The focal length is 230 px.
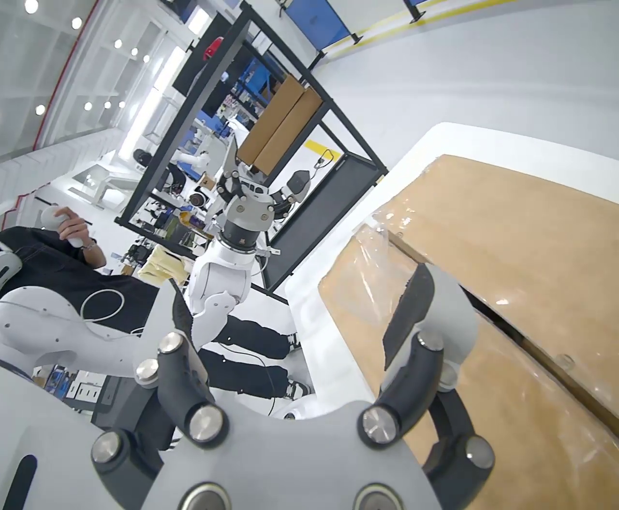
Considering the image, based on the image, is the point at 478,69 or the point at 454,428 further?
the point at 478,69

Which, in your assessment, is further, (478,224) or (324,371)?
(324,371)

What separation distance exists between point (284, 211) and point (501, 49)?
1.918 meters

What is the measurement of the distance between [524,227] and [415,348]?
199 mm

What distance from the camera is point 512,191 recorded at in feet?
0.677

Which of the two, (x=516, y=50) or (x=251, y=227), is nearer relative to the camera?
(x=251, y=227)

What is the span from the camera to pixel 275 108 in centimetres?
76.1

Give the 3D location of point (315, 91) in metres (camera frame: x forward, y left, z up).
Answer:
(0.741, -0.045, 0.553)

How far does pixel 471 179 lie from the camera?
243mm

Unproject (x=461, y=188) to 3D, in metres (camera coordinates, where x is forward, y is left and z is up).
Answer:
(0.246, -0.173, 0.078)

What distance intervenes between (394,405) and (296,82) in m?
0.920

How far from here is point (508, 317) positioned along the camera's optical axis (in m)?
0.167

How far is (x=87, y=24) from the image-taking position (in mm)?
2987

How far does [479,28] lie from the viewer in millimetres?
1449

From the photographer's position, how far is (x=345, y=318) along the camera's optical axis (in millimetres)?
289

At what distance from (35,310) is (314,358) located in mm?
512

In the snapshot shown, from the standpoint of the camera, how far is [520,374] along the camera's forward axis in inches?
6.17

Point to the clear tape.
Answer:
(372, 270)
